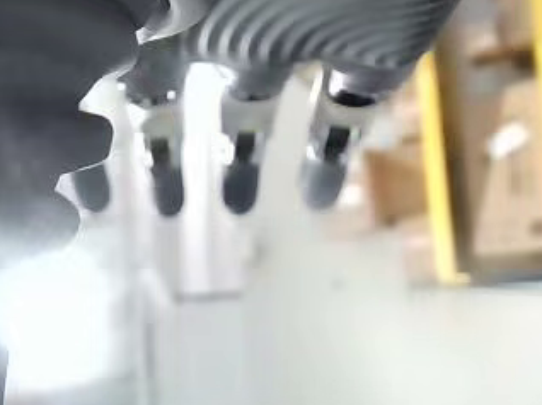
How far is pixel (16,31) from where the picture was taken in millimetres? Tell me briefly.
Approximately 53 millimeters.

How far from pixel (67,235) is pixel (86,80) in millimetres? Tell me briefly.
Close to 27 millimeters.

How far is pixel (266,17) to pixel (16,31) in millimetres? Tell me briefly.
About 53 millimeters.

From the camera's point of view, how much farther is pixel (408,60) than pixel (57,235) in millimetres? Tell me briefly.
Around 47 millimeters, I think.

Along the viewing direction, how far away is pixel (67,235) in millimetres? Tell me briefly.
Approximately 79 millimeters.

Pixel (391,24) is how far from the camera in millimetres? Tell me briefly.
100 millimeters, roughly.

Along the viewing direction, how far away is pixel (266,17) in millimetres? Answer in a sentence.
The depth is 97 millimeters.

Estimate depth: pixel (86,80). Measure in millimetres. Tell me briefly.
Somewhere near 65 millimeters.

